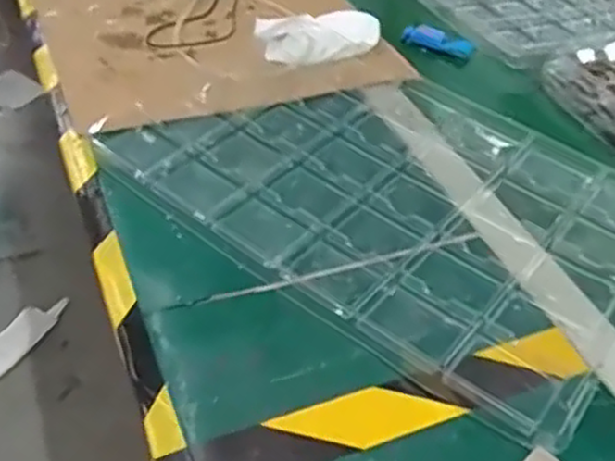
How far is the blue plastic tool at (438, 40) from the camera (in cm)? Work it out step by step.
Opposite edges: (403, 30), (474, 53)
True size across the line of sight ~ 8.5 cm
Apparent size = sqrt((474 - 403)**2 + (53 - 30)**2) = 75 px
Focal length ~ 720 px
Depth = focal length * true size / apparent size = 720 * 8.5 / 75 = 81.6 cm
